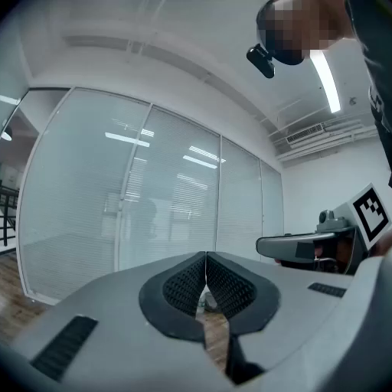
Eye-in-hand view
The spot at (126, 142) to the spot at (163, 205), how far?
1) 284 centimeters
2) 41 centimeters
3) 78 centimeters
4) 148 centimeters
3) 78 centimeters

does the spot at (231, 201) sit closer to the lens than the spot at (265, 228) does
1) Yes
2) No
1) Yes

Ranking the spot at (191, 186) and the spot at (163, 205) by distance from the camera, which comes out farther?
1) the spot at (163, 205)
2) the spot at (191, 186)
2) the spot at (191, 186)

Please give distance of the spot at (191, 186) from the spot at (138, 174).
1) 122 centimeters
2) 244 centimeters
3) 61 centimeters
3) 61 centimeters

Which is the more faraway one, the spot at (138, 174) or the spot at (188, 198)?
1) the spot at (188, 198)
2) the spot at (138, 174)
1) the spot at (188, 198)

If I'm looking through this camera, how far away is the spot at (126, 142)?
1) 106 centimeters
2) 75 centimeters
1) 106 centimeters

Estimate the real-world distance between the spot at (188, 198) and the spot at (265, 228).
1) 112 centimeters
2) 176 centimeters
2) 176 centimeters

